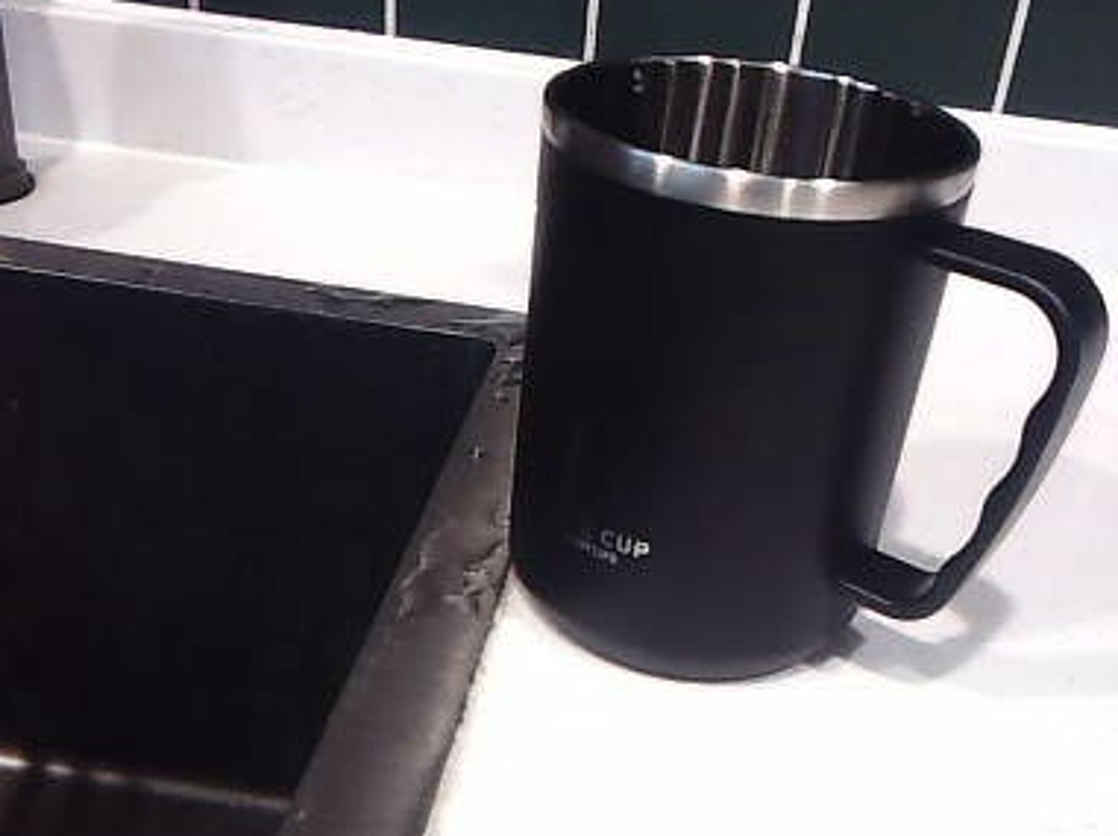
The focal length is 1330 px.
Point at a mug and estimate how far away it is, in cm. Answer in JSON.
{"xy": [752, 362], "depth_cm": 24.3}
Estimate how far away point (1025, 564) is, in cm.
33.9
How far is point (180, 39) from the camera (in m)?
0.514
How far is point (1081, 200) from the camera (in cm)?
49.9
